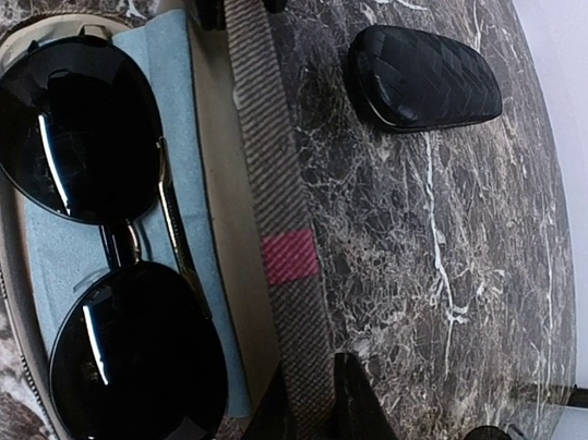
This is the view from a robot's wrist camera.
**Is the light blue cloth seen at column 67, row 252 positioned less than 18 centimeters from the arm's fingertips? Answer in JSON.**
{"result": true}

